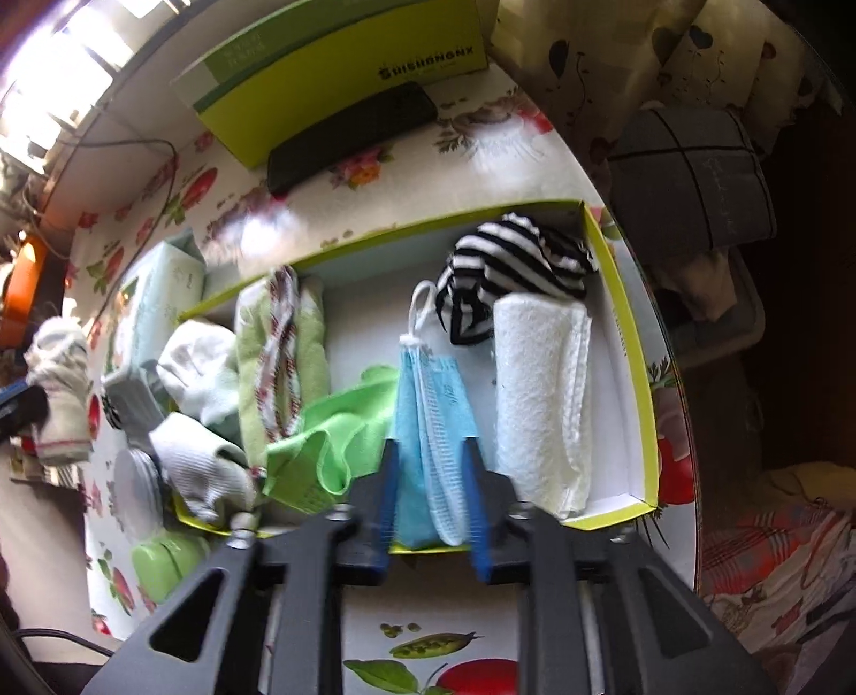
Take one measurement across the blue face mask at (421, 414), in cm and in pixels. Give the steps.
Physical size: about 3.2 cm
Edge pixels: (393, 415), (471, 413)
Size in the image = sqrt((471 - 393)^2 + (415 - 413)^2) = 78 px
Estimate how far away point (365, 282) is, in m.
0.192
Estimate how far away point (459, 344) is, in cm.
16.3
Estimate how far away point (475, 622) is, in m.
0.140
